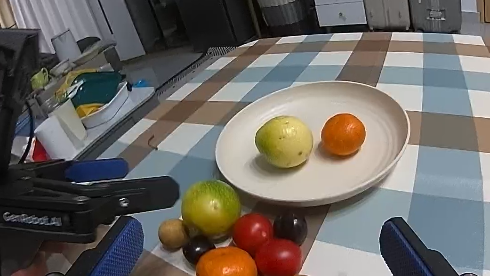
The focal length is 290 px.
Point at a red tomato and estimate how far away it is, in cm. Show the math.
Location: (277, 258)
Endpoints: (255, 259), (301, 259)
Apparent size = 301 − 255 = 46 px
True size ≈ 3.3 cm
Distance = focal length × true size ÷ apparent size = 290 × 3.3 ÷ 46 = 20.8 cm
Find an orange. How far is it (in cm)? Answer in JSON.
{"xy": [225, 271], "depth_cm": 18.7}
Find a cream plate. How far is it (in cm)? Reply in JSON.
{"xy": [325, 180], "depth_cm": 27.8}
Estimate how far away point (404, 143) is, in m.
0.250
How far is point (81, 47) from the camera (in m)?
1.913
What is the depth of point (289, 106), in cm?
39.9
